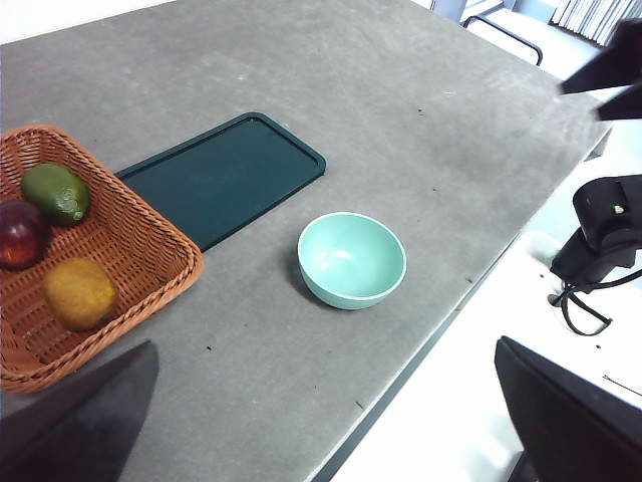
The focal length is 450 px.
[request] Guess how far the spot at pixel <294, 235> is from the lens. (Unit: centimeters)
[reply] 56.7 cm
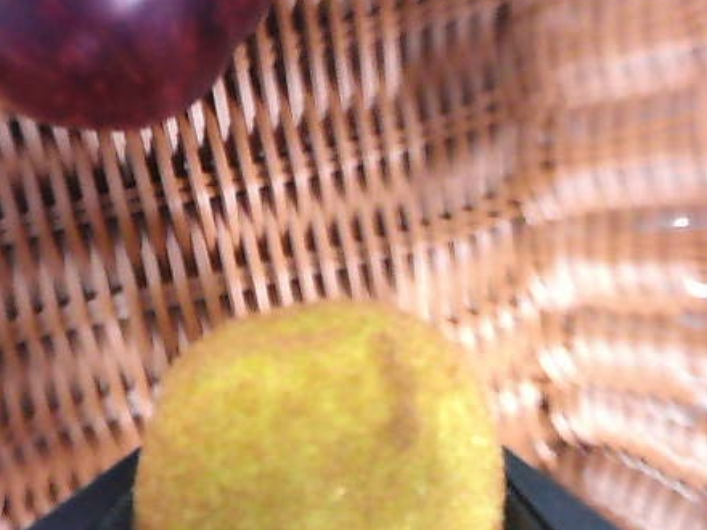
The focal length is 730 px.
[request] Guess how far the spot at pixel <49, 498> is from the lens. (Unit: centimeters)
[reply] 15.9 cm
